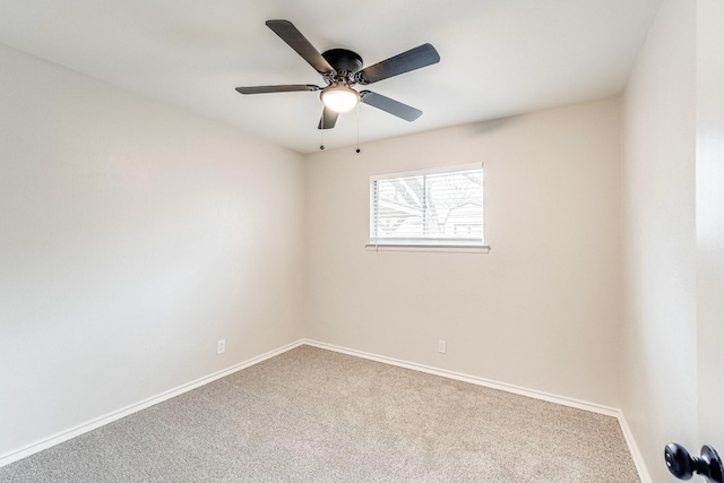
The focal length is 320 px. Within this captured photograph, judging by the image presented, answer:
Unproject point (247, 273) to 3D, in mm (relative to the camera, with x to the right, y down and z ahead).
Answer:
(-1160, 320, 3217)

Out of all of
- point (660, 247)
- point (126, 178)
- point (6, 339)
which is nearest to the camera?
point (660, 247)

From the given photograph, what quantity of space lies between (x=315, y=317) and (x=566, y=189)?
287cm

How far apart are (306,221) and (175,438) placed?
8.09ft

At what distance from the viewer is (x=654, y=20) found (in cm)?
152

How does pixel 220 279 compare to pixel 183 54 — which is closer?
pixel 183 54

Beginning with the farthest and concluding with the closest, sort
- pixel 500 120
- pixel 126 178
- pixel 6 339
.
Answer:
pixel 500 120
pixel 126 178
pixel 6 339

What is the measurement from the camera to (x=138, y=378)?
2.37 metres

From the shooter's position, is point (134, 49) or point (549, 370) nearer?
point (134, 49)

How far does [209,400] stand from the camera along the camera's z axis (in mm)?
2494

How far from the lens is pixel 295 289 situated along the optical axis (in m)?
3.80

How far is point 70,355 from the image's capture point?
6.70 feet

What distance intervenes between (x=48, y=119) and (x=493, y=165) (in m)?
3.17

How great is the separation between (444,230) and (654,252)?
1.65m

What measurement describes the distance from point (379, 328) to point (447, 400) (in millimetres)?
1038

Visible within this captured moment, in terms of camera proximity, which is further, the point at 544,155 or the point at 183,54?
the point at 544,155

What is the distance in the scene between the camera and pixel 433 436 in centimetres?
208

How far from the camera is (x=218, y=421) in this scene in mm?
2215

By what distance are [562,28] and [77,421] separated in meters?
3.66

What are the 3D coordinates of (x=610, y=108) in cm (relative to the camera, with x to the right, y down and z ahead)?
(181, -97, 232)

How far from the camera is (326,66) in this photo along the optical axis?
63.3 inches

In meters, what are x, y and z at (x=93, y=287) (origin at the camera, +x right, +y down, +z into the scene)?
(-1.81, 0.31, 2.15)

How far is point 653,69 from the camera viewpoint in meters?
1.56
